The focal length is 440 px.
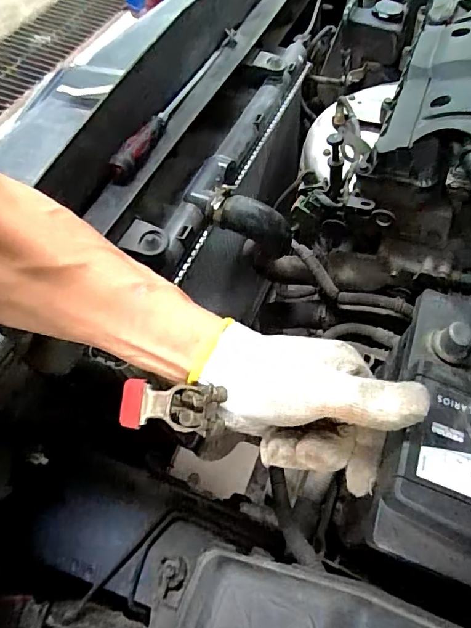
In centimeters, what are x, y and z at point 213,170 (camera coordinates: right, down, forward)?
(-2.5, -17.6, 53.0)

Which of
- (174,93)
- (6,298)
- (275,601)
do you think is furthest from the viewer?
(174,93)

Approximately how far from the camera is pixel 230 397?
30.2 cm

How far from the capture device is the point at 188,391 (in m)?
0.305

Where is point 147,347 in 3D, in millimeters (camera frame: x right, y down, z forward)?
(-58, 20, 316)

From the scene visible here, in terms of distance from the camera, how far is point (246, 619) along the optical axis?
0.244m

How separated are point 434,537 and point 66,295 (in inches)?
10.49

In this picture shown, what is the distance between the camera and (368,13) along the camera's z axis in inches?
25.39

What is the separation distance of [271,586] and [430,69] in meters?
0.532

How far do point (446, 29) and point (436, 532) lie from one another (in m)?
0.567

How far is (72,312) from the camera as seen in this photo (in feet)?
1.038

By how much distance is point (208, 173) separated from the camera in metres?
0.527

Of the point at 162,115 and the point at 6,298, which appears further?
the point at 162,115

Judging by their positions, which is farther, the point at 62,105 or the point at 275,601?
the point at 62,105

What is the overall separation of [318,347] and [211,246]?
320 millimetres

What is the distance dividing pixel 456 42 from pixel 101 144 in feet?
1.410

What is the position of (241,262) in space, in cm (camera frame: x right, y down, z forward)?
(1.0, -7.3, 61.2)

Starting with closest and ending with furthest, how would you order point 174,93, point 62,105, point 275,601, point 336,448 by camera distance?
point 275,601 → point 336,448 → point 174,93 → point 62,105

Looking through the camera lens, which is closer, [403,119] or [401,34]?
[403,119]

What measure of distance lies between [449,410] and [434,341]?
0.058 m

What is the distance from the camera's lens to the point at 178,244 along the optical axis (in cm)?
48.8

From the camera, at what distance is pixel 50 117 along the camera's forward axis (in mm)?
644

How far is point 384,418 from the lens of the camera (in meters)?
0.246
